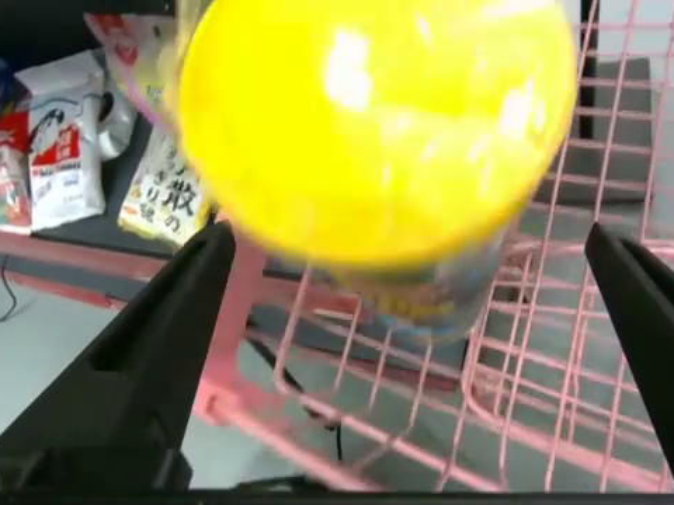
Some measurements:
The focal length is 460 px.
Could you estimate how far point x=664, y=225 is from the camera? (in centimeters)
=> It's 75.9 cm away.
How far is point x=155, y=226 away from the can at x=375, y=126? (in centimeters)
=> Somewhere around 49.3 cm.
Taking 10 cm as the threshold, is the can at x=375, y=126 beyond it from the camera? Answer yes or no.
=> No.
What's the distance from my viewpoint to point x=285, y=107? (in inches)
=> Depth: 2.9 in.
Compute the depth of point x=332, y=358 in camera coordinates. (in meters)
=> Maybe 0.850 m.
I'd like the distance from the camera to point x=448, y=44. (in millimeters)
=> Roughly 72 mm.
